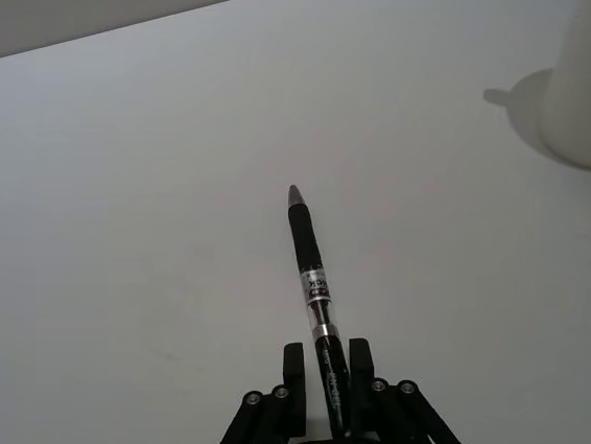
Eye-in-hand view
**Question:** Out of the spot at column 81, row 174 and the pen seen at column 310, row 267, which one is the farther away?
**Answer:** The spot at column 81, row 174

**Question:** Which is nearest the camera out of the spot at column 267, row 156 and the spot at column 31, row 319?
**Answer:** The spot at column 31, row 319

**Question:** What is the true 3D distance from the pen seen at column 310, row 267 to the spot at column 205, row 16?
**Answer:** About 25.9 cm

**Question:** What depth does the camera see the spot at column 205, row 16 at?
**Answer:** About 34.7 cm

